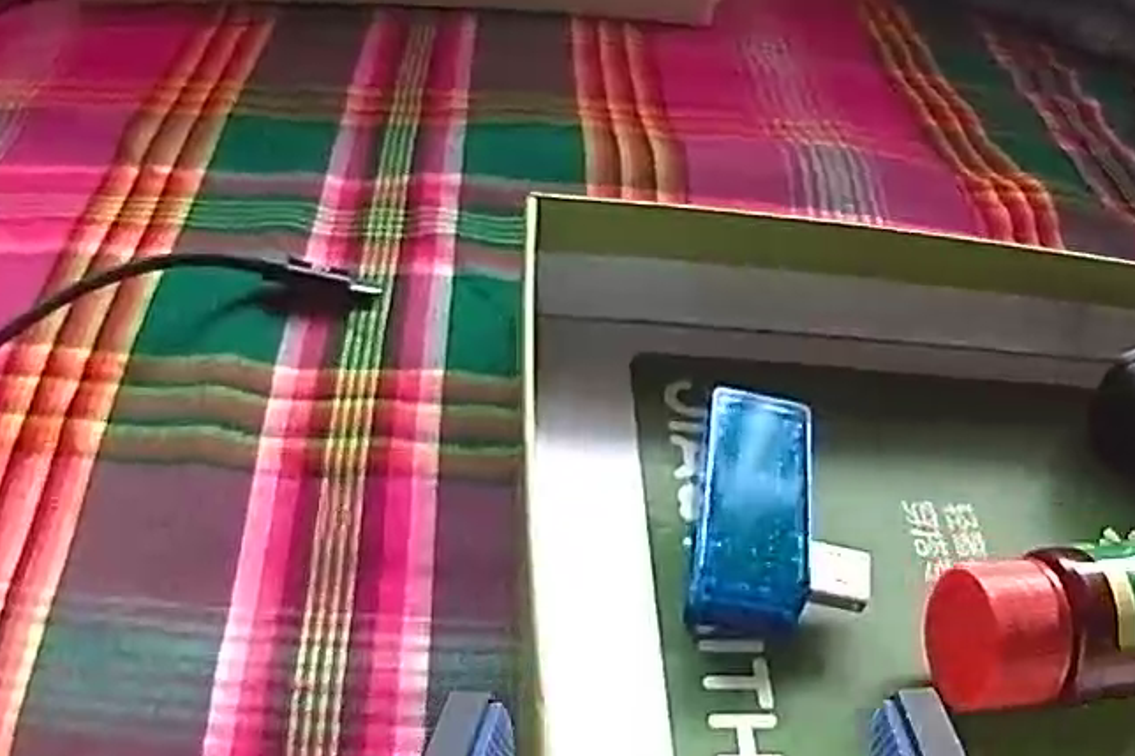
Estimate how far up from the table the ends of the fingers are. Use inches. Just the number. 2.3
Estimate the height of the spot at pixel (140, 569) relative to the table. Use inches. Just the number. 0.0
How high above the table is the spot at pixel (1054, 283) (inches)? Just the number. 1.2
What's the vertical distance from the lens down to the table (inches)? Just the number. 6.8
